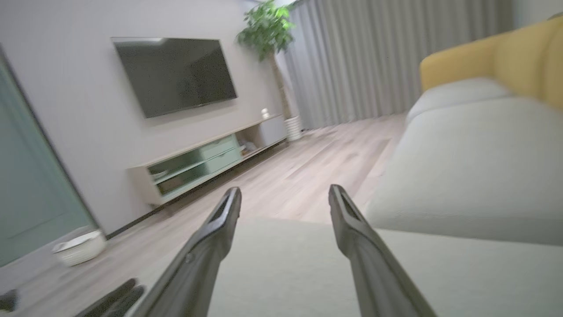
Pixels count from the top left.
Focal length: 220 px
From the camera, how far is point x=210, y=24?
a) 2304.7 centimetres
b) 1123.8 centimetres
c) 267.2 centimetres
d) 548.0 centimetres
c)
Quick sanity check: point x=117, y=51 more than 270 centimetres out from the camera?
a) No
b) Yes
a)
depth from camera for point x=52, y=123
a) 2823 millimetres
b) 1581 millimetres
b)
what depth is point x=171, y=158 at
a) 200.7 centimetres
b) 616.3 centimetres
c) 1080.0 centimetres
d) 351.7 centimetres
a)
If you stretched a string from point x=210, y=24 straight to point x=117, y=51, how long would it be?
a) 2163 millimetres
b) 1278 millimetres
b)
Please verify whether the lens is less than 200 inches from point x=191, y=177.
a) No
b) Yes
b)
